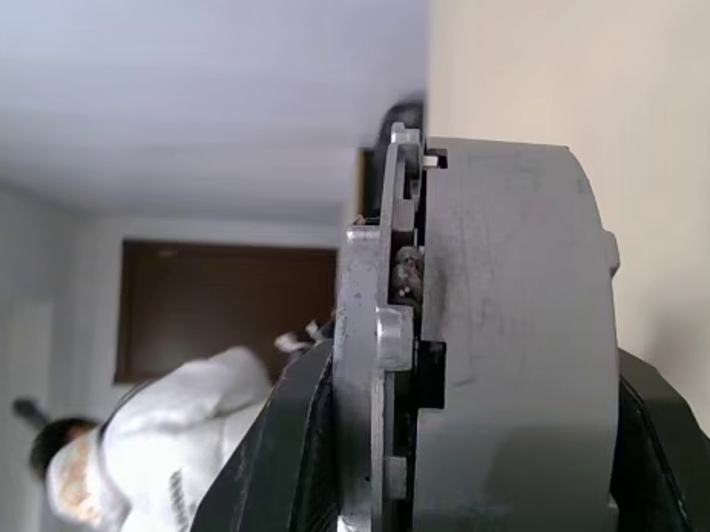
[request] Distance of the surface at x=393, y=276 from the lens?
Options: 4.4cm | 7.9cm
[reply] 7.9cm
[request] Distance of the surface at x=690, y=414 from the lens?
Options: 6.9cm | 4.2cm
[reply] 6.9cm
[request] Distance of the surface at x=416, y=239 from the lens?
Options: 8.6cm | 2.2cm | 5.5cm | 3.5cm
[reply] 8.6cm
